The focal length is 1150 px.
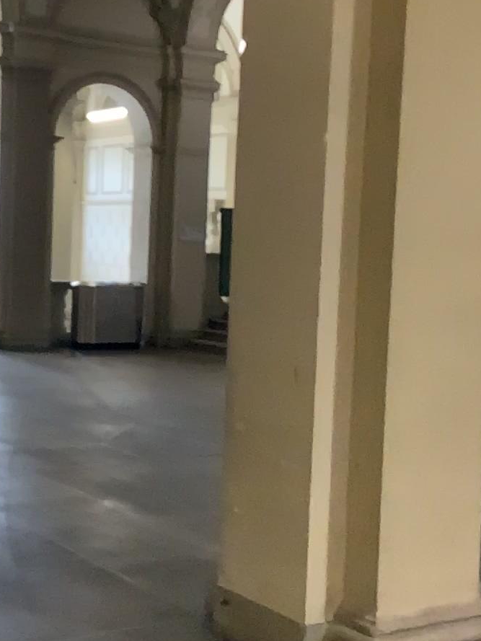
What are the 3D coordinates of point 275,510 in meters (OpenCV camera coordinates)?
(0.14, 0.76, 4.62)

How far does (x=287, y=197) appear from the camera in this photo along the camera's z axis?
451 centimetres

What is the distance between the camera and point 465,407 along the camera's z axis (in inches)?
176

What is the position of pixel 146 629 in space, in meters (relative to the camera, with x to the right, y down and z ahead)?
(-0.39, 1.28, 4.79)

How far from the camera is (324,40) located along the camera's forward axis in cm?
430

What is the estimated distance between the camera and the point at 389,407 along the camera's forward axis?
4357 mm

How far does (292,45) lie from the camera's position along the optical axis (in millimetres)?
4463

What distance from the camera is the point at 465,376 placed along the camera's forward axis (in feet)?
14.7

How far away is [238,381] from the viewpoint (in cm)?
475

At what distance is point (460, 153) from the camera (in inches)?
173

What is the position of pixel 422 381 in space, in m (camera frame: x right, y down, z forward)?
(0.68, 0.23, 4.39)

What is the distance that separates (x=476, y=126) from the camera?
4466 millimetres
